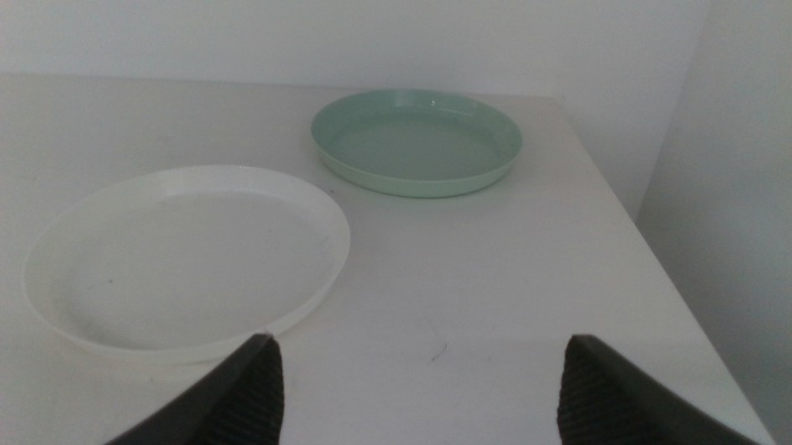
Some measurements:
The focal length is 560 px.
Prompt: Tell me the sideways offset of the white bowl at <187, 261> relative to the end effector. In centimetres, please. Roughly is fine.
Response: Left: 14 centimetres.

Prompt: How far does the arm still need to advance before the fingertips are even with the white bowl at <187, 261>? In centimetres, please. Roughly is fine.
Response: 23 centimetres.

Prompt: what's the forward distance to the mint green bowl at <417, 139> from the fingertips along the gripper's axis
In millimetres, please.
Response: 431 millimetres.

